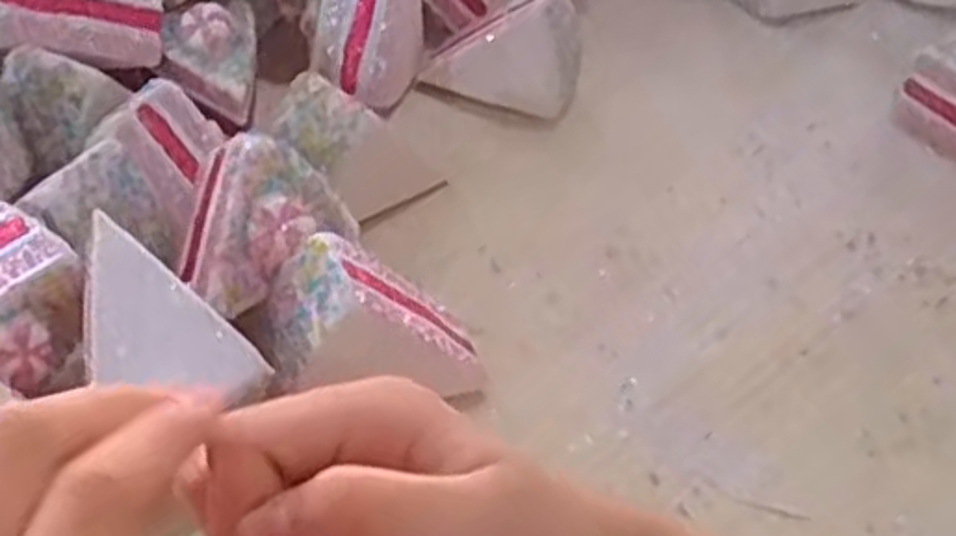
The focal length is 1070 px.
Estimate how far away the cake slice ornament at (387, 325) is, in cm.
42.9
